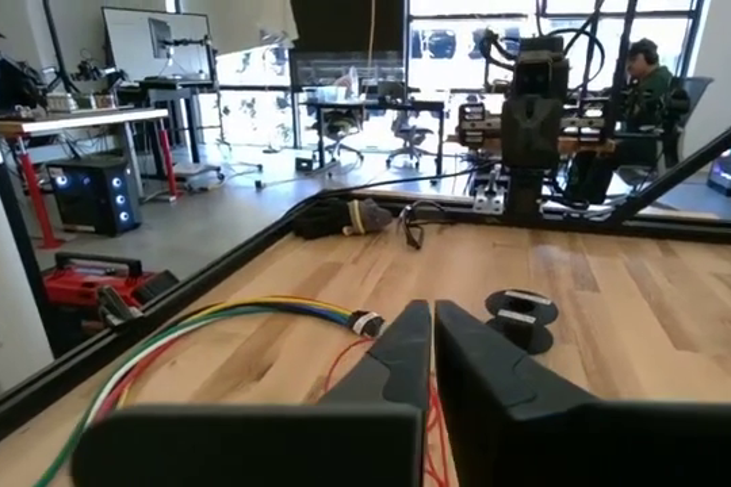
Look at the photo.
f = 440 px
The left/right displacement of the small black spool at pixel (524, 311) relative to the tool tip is eleven centimetres right.
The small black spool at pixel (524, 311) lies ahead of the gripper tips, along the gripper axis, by twenty-seven centimetres.
